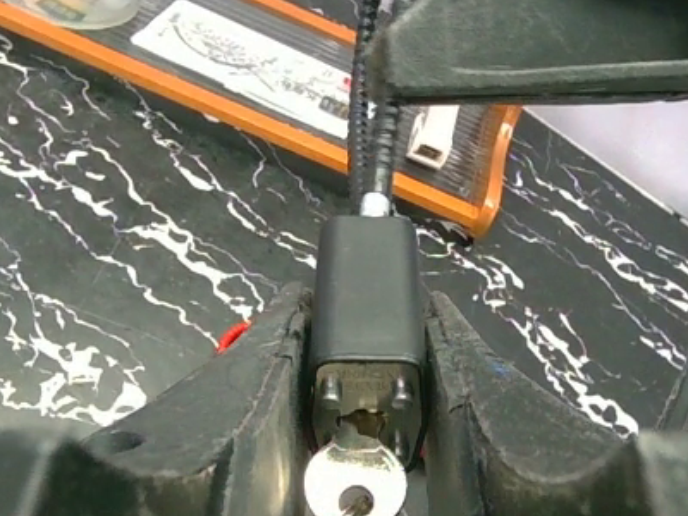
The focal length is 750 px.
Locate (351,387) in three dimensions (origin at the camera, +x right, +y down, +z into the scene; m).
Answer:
(0.001, 0.019, 0.112)

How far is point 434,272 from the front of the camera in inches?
20.62

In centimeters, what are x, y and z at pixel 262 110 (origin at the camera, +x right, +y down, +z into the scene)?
(-5.9, -10.8, 54.6)

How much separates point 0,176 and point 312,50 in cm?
27.8

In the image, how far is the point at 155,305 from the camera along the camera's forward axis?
16.91 inches

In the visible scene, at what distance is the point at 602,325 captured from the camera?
0.546 m

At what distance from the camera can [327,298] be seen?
0.118 metres

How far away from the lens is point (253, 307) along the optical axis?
1.481 feet

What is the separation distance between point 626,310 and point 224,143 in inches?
13.02

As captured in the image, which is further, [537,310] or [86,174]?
[537,310]

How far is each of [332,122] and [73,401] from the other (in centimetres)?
28.2

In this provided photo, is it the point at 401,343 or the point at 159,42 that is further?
the point at 159,42

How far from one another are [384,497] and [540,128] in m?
0.650

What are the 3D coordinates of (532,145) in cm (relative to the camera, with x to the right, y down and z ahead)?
(17.6, -10.5, 68.2)

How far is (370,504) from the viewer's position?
0.361ft

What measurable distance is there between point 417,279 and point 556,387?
0.399 meters

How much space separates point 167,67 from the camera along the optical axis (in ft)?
1.785

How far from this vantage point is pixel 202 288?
44.8 centimetres

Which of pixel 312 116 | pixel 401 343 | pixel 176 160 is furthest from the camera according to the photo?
pixel 312 116

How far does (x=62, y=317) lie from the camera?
40.5 cm

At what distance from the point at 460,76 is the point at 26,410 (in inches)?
11.96

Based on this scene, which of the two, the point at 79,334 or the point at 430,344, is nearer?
the point at 430,344

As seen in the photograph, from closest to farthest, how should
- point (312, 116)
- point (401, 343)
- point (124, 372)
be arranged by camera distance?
point (401, 343) → point (124, 372) → point (312, 116)
